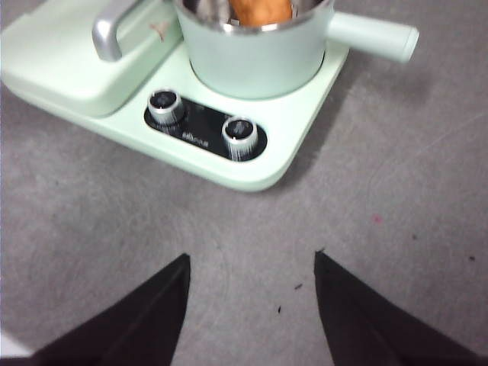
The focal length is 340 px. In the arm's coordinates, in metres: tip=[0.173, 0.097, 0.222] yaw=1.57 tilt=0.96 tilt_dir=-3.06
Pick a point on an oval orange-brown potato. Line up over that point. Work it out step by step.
Oval orange-brown potato: at (255, 13)
Spot straight below the gripper: (275, 349)
Offset right in the picture ≈ -0.005 m
Offset up in the picture ≈ 0.282 m
Picture right, in the arm's axes = (cos(yaw), sin(yaw)) = (cos(1.57), sin(1.57)) = (0.001, 1.000)
Picture up, in the arm's axes = (-sin(yaw), cos(yaw)) = (-1.000, 0.001)
Move = offset right × picture right + offset up × picture up = -0.005 × (0.001, 1.000) + 0.282 × (-1.000, 0.001) = (-0.282, -0.005) m
Target = tip + move = (0.173, 0.097) + (-0.282, -0.005) = (-0.109, 0.092) m
Distance to move = √((-0.282)² + (-0.005)²) = 0.282 m
Lined up to begin with (within 0.02 m)? 0.282 ≥ 0.02, so no
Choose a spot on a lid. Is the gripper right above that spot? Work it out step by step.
Lid: at (51, 61)
Spot straight below the gripper: (275, 349)
Offset right in the picture ≈ -0.219 m
Offset up in the picture ≈ 0.259 m
Picture right, in the arm's axes = (cos(yaw), sin(yaw)) = (cos(1.57), sin(1.57)) = (0.001, 1.000)
Picture up, in the arm's axes = (-sin(yaw), cos(yaw)) = (-1.000, 0.001)
Move = offset right × picture right + offset up × picture up = -0.219 × (0.001, 1.000) + 0.259 × (-1.000, 0.001) = (-0.259, -0.219) m
Target = tip + move = (0.173, 0.097) + (-0.259, -0.219) = (-0.086, -0.122) m
Distance to move = √((-0.259)² + (-0.219)²) = 0.339 m
Lined up (within 0.02 m)? 0.339 ≥ 0.02, so no
